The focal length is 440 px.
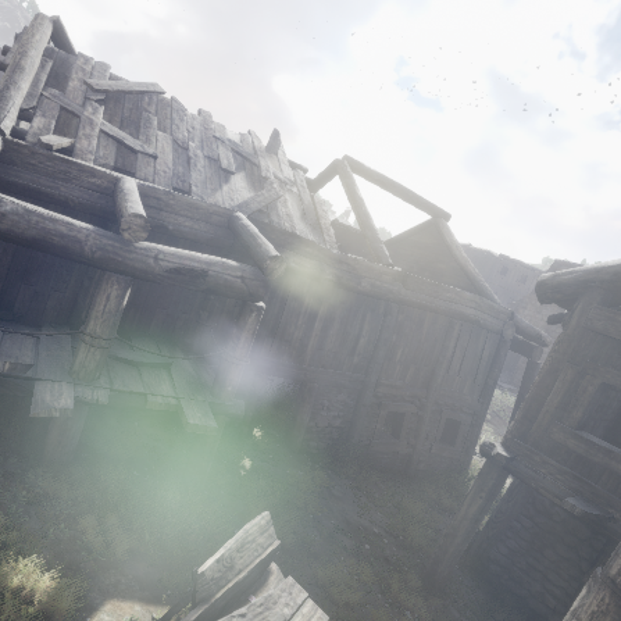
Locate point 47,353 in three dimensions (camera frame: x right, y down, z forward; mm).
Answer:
(-4203, 687, 6806)

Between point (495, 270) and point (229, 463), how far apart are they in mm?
43629

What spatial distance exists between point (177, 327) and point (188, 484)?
10.4ft

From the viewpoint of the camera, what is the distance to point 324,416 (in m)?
11.6

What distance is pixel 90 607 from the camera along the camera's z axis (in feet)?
14.6

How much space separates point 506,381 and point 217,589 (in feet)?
112

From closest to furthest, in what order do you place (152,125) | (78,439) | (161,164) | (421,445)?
1. (78,439)
2. (161,164)
3. (152,125)
4. (421,445)

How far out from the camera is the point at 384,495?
11339mm

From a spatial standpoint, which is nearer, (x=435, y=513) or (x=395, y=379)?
(x=435, y=513)

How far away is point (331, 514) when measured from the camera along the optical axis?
9399 mm

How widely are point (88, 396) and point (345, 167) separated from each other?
37.9ft

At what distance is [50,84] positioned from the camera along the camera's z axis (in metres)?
9.27

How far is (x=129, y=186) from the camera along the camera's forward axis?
24.7 ft

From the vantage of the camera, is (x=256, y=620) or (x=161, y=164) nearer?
(x=256, y=620)

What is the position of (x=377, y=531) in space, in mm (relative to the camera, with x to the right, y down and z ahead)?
(1407, 4761, 9655)

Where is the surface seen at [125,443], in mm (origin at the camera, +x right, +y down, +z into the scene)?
(-3374, 2425, 7834)

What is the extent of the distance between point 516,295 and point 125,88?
45446 mm

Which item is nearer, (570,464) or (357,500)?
(570,464)

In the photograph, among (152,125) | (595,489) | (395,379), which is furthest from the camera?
(395,379)

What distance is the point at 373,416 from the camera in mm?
12430

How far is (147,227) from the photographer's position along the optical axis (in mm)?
6364

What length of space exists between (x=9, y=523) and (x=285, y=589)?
3259mm

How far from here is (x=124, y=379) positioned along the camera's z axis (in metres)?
6.94
